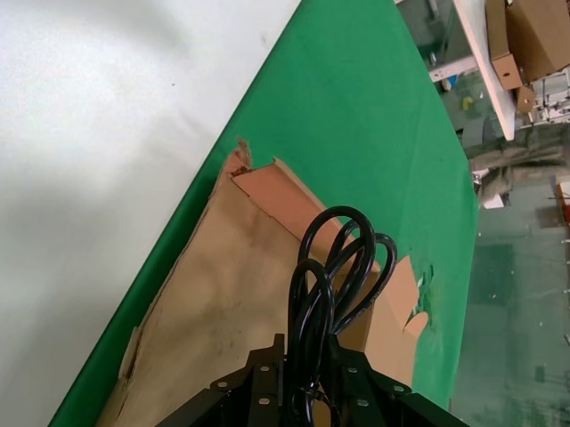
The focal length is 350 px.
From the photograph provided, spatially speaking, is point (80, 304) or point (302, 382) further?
point (80, 304)

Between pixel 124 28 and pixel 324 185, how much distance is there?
235 millimetres

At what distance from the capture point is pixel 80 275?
0.20 meters

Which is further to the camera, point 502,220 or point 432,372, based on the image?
point 502,220

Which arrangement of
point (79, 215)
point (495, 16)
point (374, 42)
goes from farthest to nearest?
point (495, 16), point (374, 42), point (79, 215)

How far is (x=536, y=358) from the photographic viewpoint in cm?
436.9

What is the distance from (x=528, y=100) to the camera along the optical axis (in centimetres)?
122.8

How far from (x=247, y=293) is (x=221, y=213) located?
6.9 cm

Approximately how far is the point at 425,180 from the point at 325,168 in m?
0.29

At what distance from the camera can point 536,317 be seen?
4.57 meters

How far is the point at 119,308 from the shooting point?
21.8 cm

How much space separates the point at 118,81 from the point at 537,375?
555.7 cm

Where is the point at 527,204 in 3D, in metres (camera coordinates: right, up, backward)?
(3.435, 0.167, -4.928)

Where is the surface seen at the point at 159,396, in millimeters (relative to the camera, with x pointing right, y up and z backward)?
(-82, -117, -224)

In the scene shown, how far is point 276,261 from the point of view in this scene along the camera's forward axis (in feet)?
1.04

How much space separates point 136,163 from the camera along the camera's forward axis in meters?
0.24

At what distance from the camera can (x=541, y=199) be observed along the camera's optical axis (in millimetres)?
5428

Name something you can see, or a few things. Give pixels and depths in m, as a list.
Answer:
- box floor (206,303): 0.257 m
